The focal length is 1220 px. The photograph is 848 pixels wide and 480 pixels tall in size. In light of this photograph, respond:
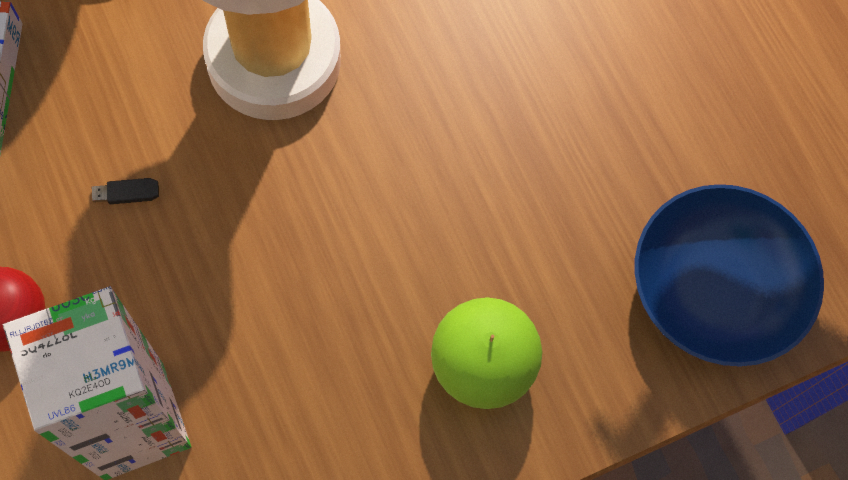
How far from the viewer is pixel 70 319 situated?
71.9 cm

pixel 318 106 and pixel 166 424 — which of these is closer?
pixel 166 424

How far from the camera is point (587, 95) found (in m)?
1.00

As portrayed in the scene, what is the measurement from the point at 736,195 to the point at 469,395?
26.8 centimetres

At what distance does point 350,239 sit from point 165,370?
173 millimetres

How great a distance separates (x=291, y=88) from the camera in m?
0.95

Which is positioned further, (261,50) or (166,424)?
(261,50)

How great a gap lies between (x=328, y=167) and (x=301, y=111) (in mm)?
51

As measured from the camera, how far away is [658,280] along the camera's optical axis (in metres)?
0.94

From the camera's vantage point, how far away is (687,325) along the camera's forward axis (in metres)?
0.93

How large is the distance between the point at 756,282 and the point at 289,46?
1.326 ft

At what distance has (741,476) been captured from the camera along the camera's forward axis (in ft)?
5.54

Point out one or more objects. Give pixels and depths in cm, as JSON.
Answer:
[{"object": "box", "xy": [96, 385], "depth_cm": 70.6}, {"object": "USB stick", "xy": [126, 191], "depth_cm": 94.9}]

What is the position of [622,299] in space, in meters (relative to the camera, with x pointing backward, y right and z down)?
(-0.945, 0.154, 0.046)

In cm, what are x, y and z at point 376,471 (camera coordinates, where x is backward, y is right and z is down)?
(-89.3, -3.5, 17.0)

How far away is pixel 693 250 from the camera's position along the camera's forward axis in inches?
37.65

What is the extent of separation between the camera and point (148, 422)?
0.78 m
